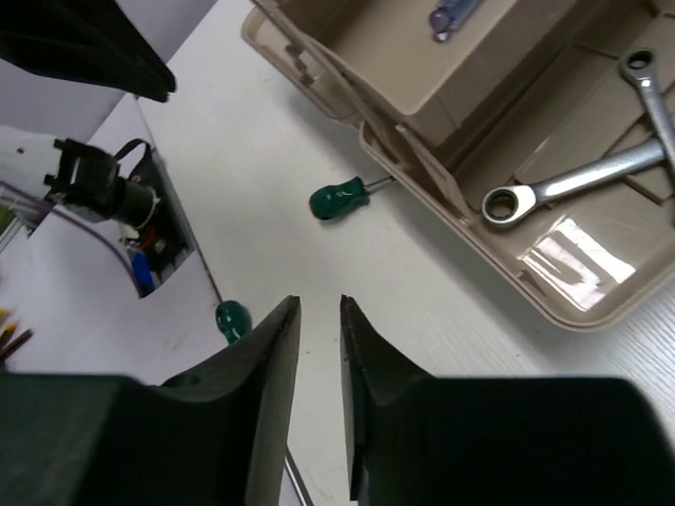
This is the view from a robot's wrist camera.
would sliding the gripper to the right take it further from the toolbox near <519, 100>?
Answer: No
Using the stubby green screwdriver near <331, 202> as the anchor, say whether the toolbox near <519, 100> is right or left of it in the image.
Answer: Right
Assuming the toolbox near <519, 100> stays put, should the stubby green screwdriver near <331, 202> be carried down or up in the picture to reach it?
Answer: Up
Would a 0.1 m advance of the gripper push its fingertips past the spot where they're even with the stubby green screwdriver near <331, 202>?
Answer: No
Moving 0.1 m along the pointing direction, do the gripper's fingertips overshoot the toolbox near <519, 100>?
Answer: No
